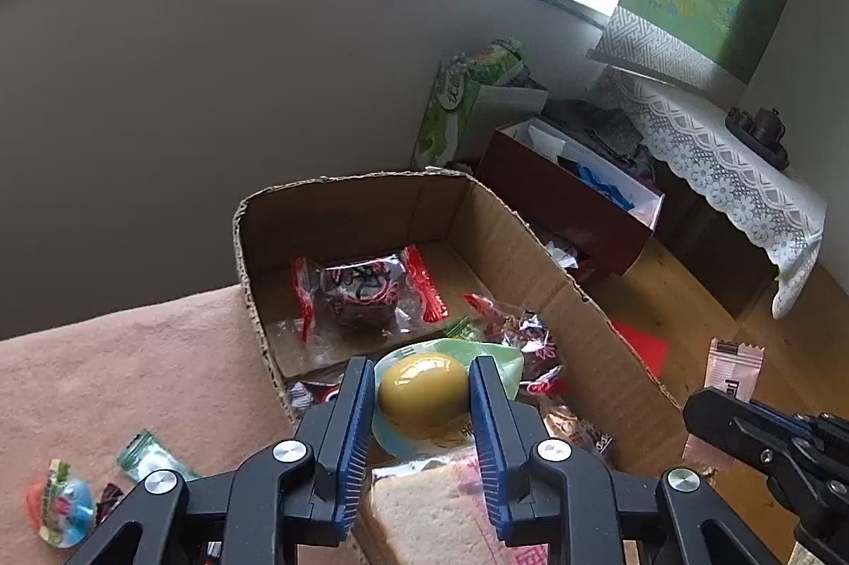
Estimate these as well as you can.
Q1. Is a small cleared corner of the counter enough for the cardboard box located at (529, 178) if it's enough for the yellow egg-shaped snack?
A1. no

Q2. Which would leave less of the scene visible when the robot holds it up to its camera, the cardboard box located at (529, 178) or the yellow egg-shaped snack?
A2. the cardboard box

